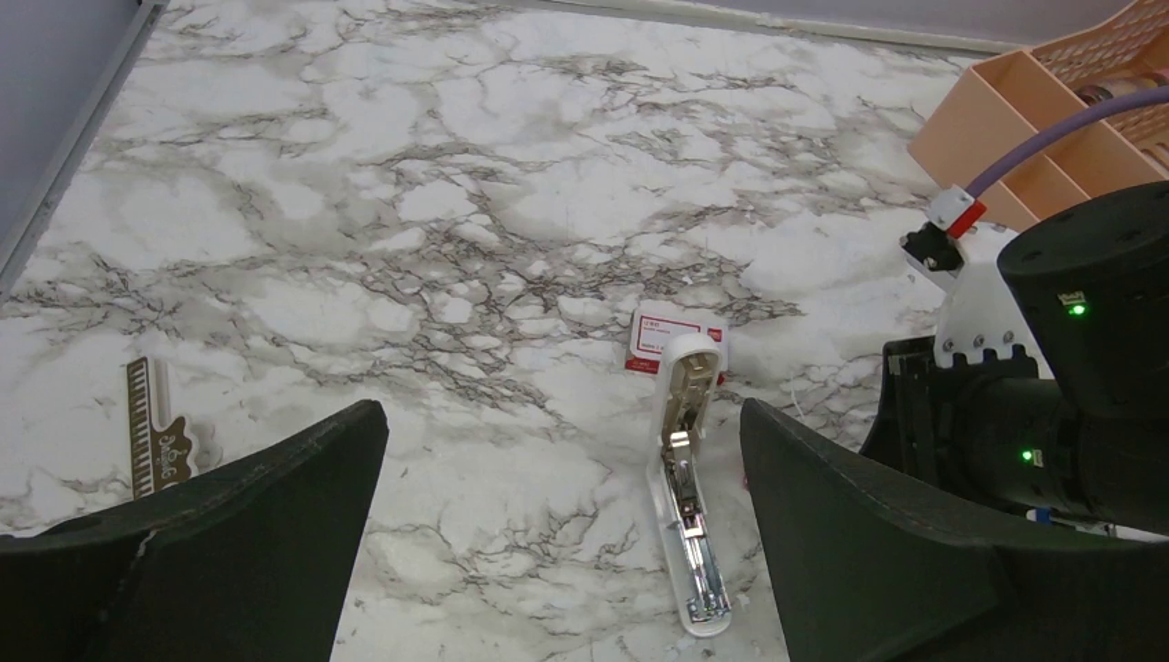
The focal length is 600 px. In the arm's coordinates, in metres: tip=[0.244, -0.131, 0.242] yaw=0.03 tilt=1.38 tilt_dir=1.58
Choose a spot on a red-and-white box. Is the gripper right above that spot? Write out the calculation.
Red-and-white box: at (655, 327)
Where the gripper would land: (529, 560)
Gap right in the image ≈ 0.080 m
Gap up in the image ≈ 0.150 m
Image right, in the arm's axes = (cos(yaw), sin(yaw)) = (cos(0.03), sin(0.03)) = (1.000, 0.030)
Image up, in the arm's axes = (-sin(yaw), cos(yaw)) = (-0.030, 1.000)
Move = gap right × image right + gap up × image up = 0.080 × (1.000, 0.030) + 0.150 × (-0.030, 1.000) = (0.075, 0.152) m
New position = tip + move = (0.244, -0.131) + (0.075, 0.152) = (0.319, 0.021) m
Length of the move = √(0.075² + 0.152²) = 0.169 m
Lined up (within 0.02 m)? 0.169 ≥ 0.02, so no
